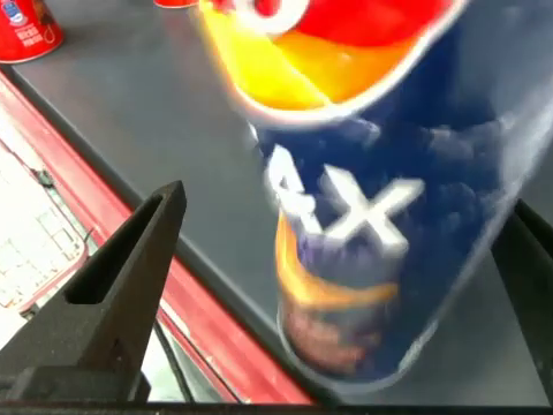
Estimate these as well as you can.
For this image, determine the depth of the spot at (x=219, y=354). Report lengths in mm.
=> About 183 millimeters.
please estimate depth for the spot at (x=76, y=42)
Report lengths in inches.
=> About 14.8 inches.
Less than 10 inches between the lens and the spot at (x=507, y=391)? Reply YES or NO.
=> YES.
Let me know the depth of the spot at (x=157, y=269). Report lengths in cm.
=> About 9.9 centimeters.
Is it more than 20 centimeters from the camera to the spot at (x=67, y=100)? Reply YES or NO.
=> YES.
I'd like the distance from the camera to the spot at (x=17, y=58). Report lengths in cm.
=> About 35.7 centimeters.
